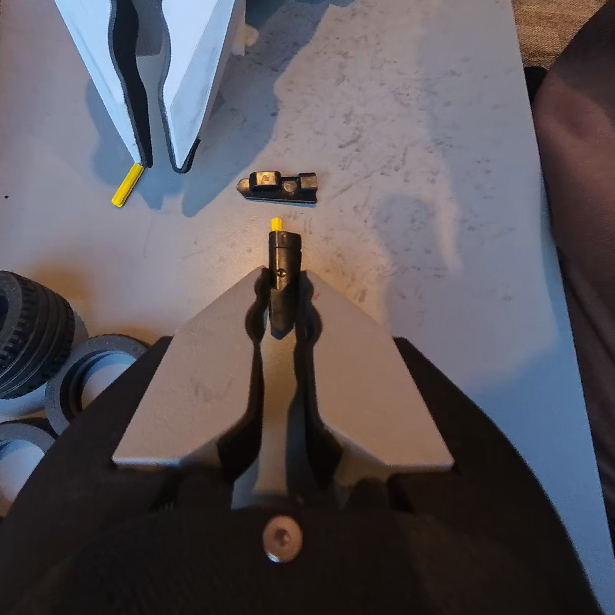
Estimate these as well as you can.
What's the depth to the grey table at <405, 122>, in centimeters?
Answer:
Around 18cm.
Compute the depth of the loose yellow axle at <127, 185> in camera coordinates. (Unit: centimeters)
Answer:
Close to 15cm.
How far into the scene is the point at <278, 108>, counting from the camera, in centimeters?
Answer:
17cm, roughly.
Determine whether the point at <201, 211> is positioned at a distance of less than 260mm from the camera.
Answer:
Yes
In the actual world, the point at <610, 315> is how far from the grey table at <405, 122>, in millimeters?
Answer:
Approximately 138mm.
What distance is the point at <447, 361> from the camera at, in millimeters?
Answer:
Looks like 158mm.
